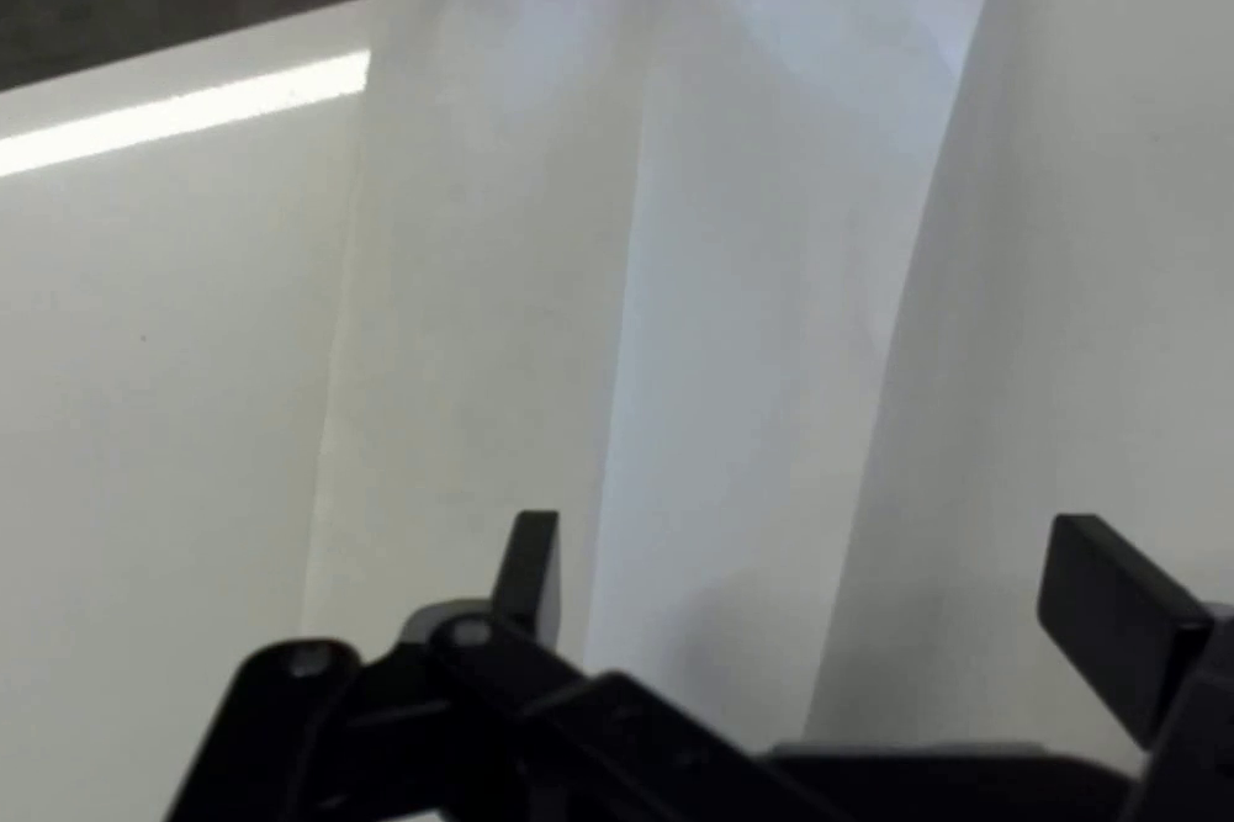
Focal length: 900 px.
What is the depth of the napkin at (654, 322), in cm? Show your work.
Real size ≈ 14.1 cm
Endpoints: (349, 251), (883, 376)
Apparent size = √((883 - 349)² + (376 - 251)²) = 548 px
Distance from the camera = focal length × real size / apparent size = 900 × 14.1 / 548 = 23.2 cm
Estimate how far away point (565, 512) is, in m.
0.224
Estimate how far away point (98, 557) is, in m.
0.258
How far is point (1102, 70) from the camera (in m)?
0.199
